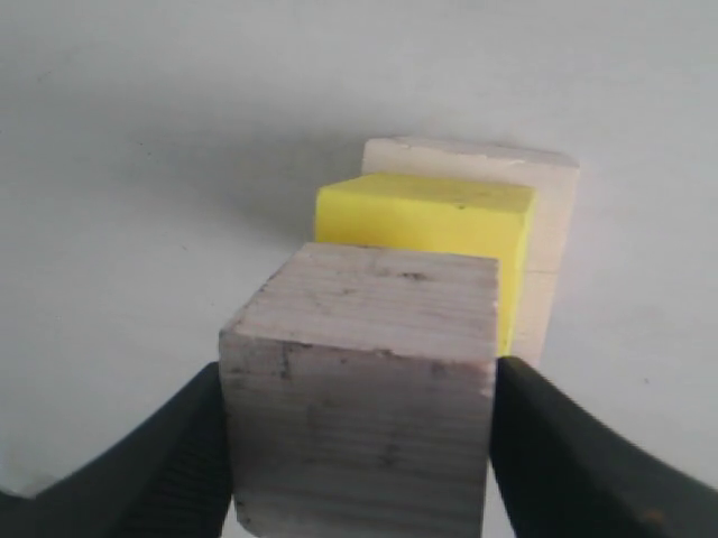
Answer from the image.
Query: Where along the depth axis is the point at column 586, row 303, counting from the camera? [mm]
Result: 278 mm.
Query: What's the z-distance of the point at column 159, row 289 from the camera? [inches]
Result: 14.8 in.
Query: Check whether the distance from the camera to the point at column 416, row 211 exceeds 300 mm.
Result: nope
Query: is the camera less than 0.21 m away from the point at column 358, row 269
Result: yep
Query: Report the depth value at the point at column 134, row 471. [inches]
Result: 3.0 in from the camera.
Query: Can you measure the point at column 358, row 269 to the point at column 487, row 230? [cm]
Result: Just about 4.4 cm.
